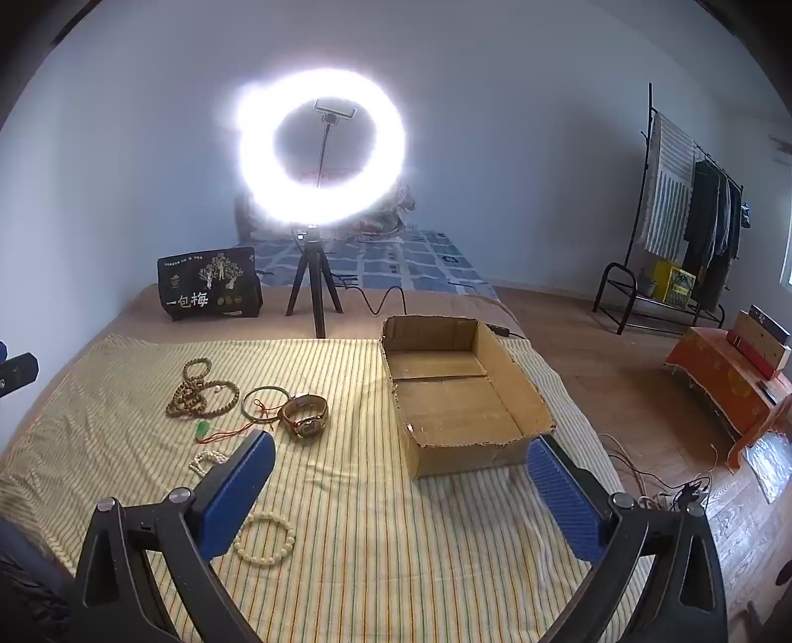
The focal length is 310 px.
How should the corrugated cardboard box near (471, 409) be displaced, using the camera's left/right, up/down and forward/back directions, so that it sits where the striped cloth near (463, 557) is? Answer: Left by 3.9 cm; down by 10.8 cm; back by 17.4 cm
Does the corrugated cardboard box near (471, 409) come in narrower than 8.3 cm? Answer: No
